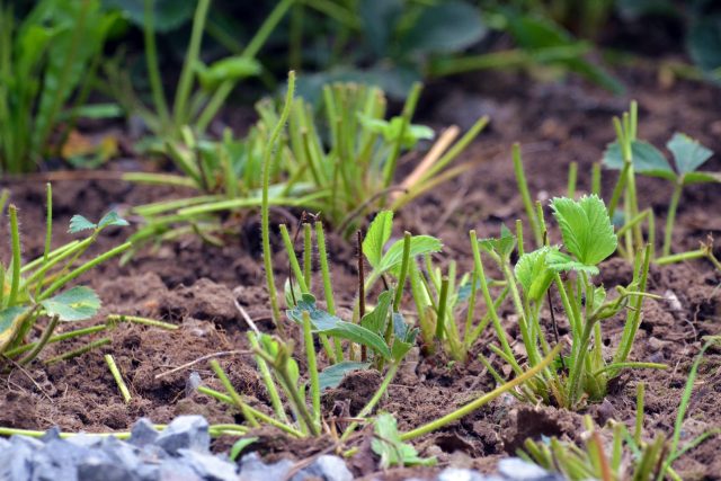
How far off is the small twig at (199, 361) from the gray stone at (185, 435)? 10.4 centimetres
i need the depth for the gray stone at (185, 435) 79.3 centimetres
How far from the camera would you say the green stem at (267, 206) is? 88.8 centimetres
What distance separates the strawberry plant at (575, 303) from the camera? 84.4 centimetres
